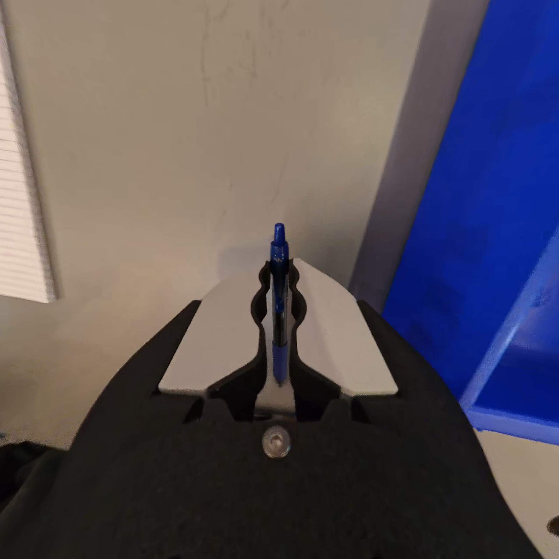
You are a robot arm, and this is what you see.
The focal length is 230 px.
(1) How much distance separates the camera from the point at (226, 398)?
a. 11.5 cm
b. 6.7 cm
c. 3.8 cm
Solution: b.
(2) From the camera, how far is the point at (466, 315)?
a. 24.6 cm
b. 7.8 cm
c. 13.9 cm
d. 4.4 cm
Solution: b.
(3) Do you think the point at (403, 400) or the point at (31, 34) is closer to the camera?
a. the point at (31, 34)
b. the point at (403, 400)
Solution: b.
(4) Does the camera see the point at (42, 428) at a greater distance than the point at (297, 254)?
a. No
b. Yes
Solution: b.
